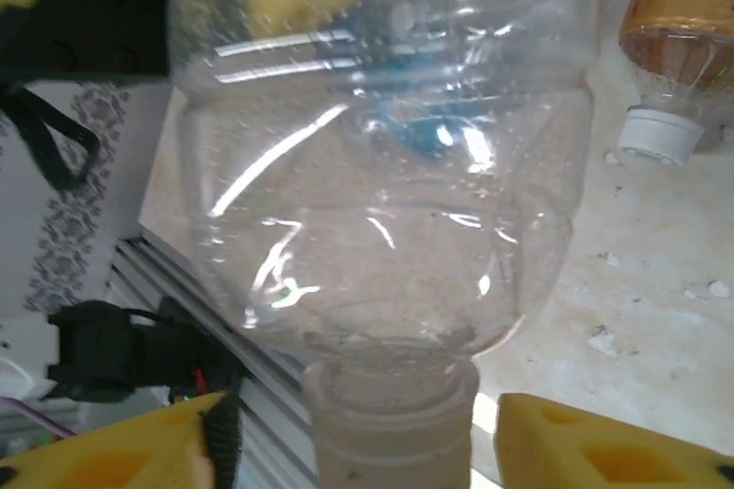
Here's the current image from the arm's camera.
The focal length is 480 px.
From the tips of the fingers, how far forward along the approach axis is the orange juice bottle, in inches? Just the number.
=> 5.2
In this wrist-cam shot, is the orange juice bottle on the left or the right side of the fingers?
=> right
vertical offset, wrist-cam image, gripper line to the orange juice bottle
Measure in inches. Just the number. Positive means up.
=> 2.5
